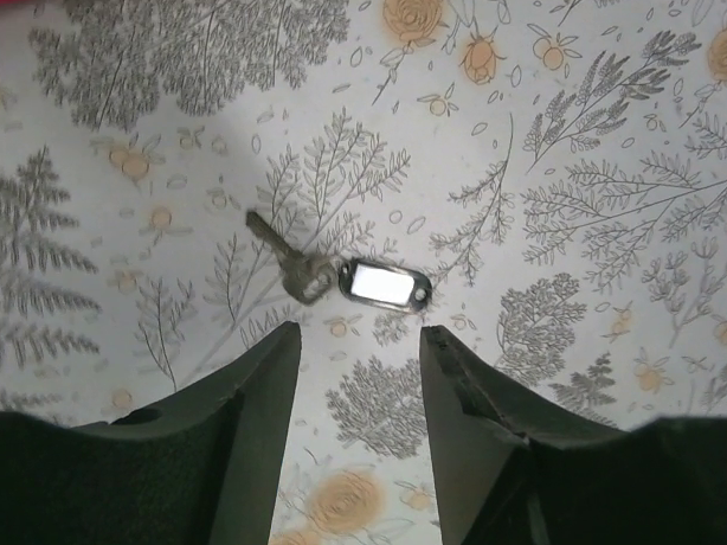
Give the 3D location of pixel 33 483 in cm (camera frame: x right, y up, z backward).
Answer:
(-2.6, -1.7, -3.6)

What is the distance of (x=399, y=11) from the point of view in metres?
0.21

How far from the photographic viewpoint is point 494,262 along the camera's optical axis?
0.782 ft

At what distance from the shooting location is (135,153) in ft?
0.65

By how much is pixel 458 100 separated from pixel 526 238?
0.257ft

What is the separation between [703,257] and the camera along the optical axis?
26.2 cm

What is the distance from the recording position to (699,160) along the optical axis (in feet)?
0.82

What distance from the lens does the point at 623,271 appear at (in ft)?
0.83

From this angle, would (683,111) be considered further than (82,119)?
Yes

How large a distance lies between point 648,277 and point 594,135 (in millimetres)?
88

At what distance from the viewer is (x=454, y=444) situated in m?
0.10

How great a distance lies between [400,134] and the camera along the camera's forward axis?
0.22 m

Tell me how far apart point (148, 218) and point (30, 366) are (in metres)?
0.09

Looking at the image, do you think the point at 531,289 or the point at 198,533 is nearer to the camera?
the point at 198,533

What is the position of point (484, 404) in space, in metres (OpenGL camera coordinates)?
(0.022, -0.023, -0.081)

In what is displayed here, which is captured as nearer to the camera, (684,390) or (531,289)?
(531,289)

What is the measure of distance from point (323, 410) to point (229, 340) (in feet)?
0.20

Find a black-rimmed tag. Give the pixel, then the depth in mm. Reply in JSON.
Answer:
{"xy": [386, 283], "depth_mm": 228}
